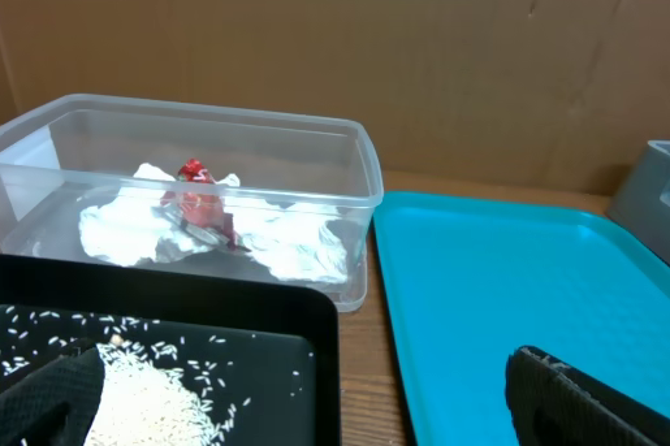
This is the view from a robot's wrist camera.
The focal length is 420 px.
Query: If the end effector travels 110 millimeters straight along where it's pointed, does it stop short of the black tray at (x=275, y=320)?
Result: yes
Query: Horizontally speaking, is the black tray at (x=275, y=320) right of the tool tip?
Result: no
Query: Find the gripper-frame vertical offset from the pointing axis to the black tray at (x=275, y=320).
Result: 137 millimeters down
